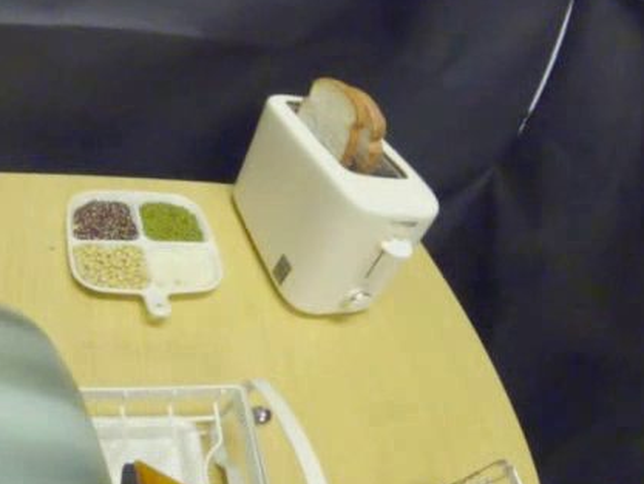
Operator: Which is closer to the camera if you compare the wooden table seen at (397, 390) and the surface at (227, 221)?
Robot: the wooden table seen at (397, 390)
Operator: Which one's nearer, the surface at (107, 30) or the surface at (394, 136)?
Robot: the surface at (107, 30)
Operator: What is the depth value of the surface at (115, 255)? A rough figure will do.
Robot: roughly 19 inches
Operator: The wooden table seen at (397, 390) and the surface at (104, 206): distance? A rough figure will do.
Robot: roughly 16 inches
Operator: Estimate how far the surface at (484, 133) lies from the surface at (227, 221) in the physical scene. A rough figure will do.
Robot: roughly 24 inches
Operator: The surface at (484, 133) and the surface at (57, 268): which is further from the camera?
Robot: the surface at (484, 133)
Operator: Compute the depth of the surface at (104, 206) in camera coordinates. A rough figure will do.
Robot: roughly 21 inches
